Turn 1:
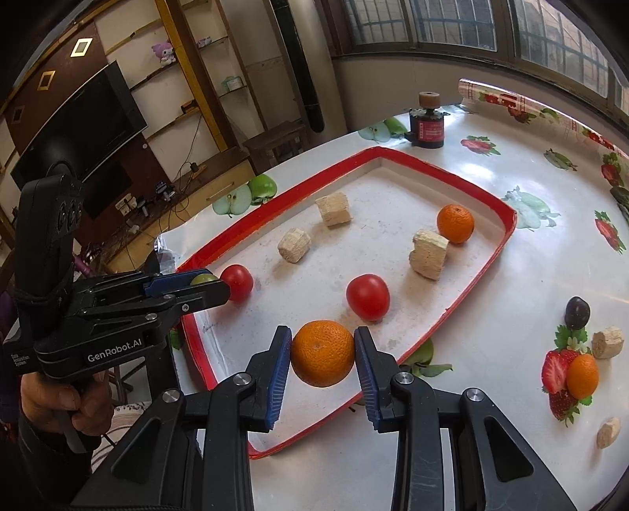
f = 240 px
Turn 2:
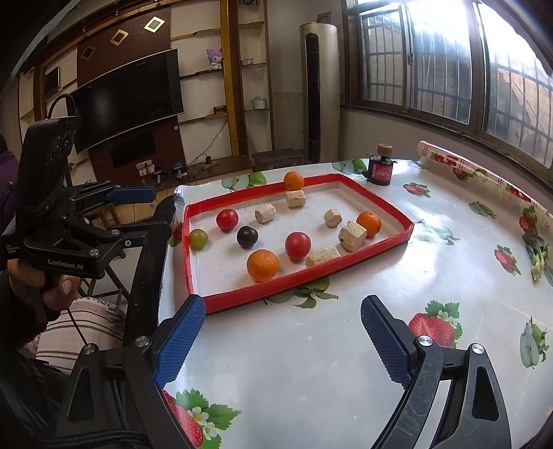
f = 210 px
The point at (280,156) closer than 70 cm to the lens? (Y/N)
N
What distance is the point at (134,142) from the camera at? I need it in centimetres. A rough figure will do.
169 cm
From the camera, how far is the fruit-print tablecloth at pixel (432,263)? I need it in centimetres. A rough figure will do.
23 cm
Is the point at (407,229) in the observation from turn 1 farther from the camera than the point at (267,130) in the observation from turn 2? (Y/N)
N
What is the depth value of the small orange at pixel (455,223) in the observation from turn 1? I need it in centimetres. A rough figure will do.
19 cm
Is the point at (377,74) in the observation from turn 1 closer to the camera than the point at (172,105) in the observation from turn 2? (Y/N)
Y
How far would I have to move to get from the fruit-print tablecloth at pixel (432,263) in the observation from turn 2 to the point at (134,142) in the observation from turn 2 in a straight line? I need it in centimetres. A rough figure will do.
237 cm
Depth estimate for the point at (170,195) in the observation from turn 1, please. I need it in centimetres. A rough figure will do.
149 cm
